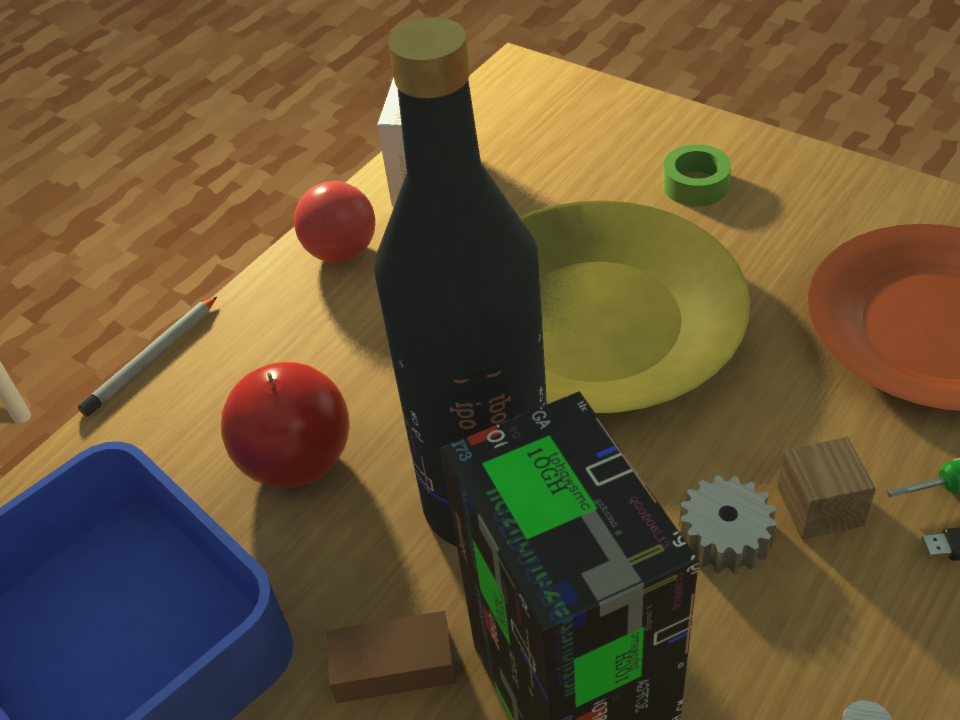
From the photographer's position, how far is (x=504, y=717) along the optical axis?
0.560 m

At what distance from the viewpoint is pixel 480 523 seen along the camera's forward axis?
1.439 feet

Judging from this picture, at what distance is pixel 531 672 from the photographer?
1.491 ft

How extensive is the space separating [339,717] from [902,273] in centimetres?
45.7

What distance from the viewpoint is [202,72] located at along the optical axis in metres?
2.426

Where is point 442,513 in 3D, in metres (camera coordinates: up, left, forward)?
(-0.084, 0.020, 0.612)

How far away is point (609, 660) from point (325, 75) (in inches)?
82.73

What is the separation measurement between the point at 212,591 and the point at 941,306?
483 mm

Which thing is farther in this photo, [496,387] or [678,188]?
[678,188]

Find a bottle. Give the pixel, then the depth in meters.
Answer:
(453, 269), 0.481 meters

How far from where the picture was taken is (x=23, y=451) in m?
1.737

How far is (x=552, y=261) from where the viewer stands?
2.536ft

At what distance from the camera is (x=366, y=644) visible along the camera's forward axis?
57.1 cm

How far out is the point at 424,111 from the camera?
439 mm

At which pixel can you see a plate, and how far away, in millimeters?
(633, 303), 743 millimeters

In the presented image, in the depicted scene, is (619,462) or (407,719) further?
(407,719)

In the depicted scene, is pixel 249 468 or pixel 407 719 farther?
pixel 249 468

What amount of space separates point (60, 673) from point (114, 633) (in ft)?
0.108

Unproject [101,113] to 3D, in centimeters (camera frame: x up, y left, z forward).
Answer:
(51.7, 79.3, 235.0)
